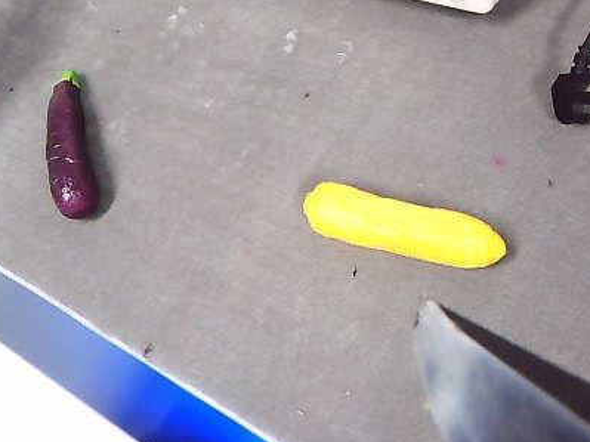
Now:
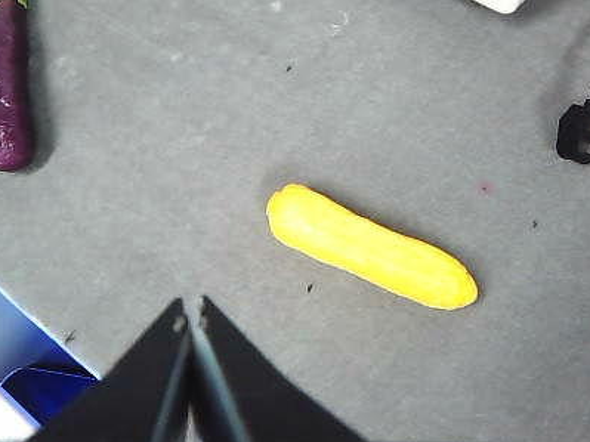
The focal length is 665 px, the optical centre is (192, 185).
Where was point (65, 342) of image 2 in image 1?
[144, 354]
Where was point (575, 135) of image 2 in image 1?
[568, 98]
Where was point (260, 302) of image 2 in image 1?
[312, 292]
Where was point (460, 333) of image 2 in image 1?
[499, 288]
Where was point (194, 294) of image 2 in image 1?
[251, 295]
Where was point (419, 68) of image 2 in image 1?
[420, 74]
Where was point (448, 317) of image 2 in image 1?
[485, 275]
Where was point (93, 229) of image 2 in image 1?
[157, 255]
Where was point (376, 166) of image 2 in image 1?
[397, 160]
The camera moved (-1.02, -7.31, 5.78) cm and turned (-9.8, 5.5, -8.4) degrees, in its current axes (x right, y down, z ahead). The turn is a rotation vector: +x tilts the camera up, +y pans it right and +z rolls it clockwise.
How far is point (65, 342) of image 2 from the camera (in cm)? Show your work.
In image 1: (144, 354)
Lens distortion: small
With the camera's turn undone = (144, 354) rotated by (9.8, -5.5, 8.4) degrees = (66, 225)
Shift in y = 225 - 342 = -117 px
Pixels from centre = 225 - 185 = 40 px
Depth = (focal length * move down - pixels from centre * move ahead) / shift = (665 * (-7.31) - 40 * 5.78) / (-117) = (-4861.15 - 231.2) / (-117) = -5092.35 / (-117) = 43.5 cm
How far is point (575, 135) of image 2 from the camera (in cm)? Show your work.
In image 1: (568, 98)
Lens distortion: small
With the camera's turn undone = (568, 98) rotated by (9.8, -5.5, 8.4) degrees = (514, 37)
Shift in y = 37 - 135 = -98 px
Pixels from centre = 37 - 185 = -148 px
Depth = (focal length * move down - pixels from centre * move ahead) / shift = (665 * (-7.31) - (-148) * 5.78) / (-98) = (-4861.15 - (-855.44)) / (-98) = -4005.71 / (-98) = 40.9 cm
